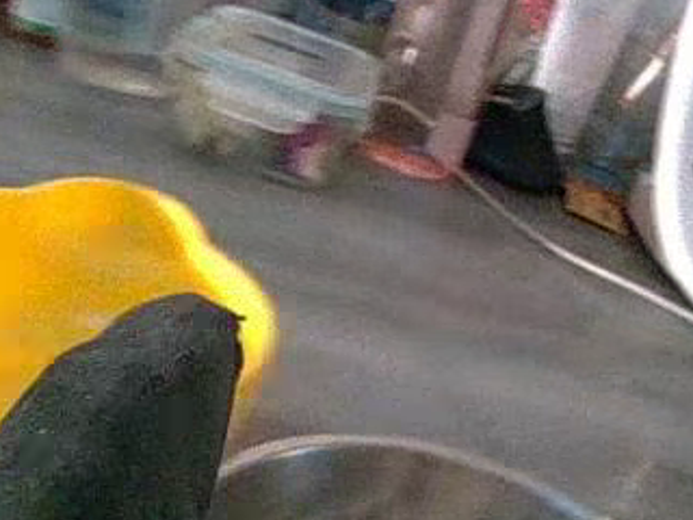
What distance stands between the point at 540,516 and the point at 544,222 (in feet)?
1.187

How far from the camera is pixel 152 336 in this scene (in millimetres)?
86

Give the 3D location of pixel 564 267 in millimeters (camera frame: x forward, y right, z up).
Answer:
(519, 132, -4)

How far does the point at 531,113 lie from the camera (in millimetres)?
630

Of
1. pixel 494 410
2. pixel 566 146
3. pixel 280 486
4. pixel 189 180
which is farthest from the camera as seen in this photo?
pixel 566 146

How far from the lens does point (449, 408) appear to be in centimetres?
33.0

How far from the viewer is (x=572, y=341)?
427mm

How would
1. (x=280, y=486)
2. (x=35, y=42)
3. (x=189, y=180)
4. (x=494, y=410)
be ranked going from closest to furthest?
(x=280, y=486), (x=494, y=410), (x=189, y=180), (x=35, y=42)

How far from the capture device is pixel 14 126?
444mm

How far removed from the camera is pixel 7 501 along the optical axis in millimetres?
64

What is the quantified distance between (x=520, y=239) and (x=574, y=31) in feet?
0.656

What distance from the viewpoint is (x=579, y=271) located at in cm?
52.1

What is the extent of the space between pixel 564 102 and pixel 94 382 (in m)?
0.624

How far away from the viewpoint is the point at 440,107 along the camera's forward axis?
599 mm

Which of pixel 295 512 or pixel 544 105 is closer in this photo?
pixel 295 512

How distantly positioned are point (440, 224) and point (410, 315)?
0.134 meters

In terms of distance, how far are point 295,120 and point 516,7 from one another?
0.701 feet

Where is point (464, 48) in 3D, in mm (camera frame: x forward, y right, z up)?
(583, 80, 141)

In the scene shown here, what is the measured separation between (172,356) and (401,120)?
0.526 metres

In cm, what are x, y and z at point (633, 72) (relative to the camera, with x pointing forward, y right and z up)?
(68.5, 23.1, 15.1)

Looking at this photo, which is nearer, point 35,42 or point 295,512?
point 295,512

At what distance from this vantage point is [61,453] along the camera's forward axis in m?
0.068

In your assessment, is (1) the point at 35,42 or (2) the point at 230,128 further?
(1) the point at 35,42
